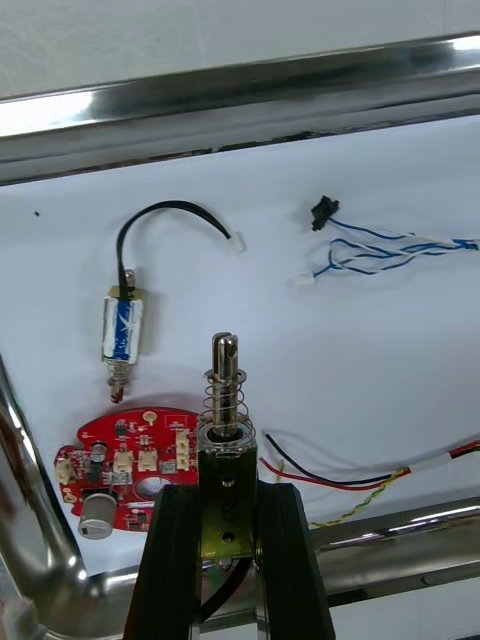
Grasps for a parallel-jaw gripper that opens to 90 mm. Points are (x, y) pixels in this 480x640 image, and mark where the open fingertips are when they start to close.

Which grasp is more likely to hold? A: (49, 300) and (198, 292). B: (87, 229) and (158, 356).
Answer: A

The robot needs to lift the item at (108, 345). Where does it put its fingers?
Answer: [[79, 328], [168, 337]]

